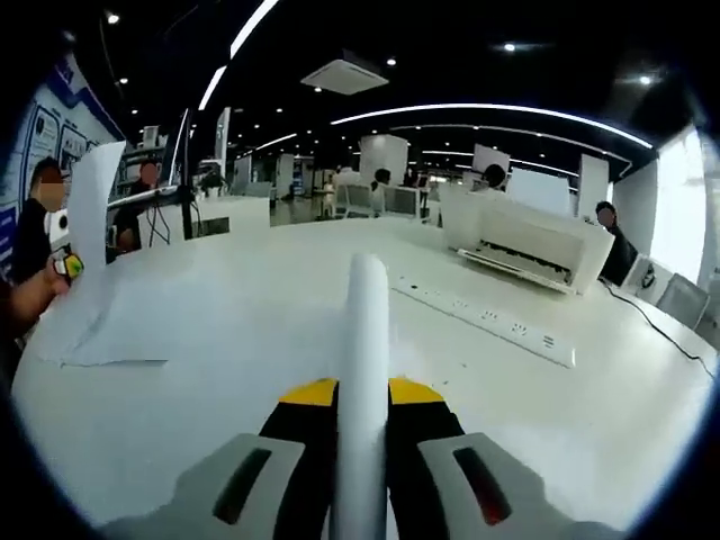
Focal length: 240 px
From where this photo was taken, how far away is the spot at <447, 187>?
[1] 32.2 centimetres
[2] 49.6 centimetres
[2] 49.6 centimetres
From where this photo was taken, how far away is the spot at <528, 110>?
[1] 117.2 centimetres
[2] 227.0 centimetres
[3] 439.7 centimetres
[2] 227.0 centimetres
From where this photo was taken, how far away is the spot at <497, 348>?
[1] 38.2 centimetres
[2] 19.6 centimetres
[2] 19.6 centimetres
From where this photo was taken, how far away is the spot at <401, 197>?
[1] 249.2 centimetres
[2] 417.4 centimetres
[1] 249.2 centimetres
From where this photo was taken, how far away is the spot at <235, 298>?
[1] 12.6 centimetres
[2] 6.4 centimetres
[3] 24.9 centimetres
[3] 24.9 centimetres
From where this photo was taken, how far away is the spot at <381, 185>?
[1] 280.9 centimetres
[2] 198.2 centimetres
[1] 280.9 centimetres
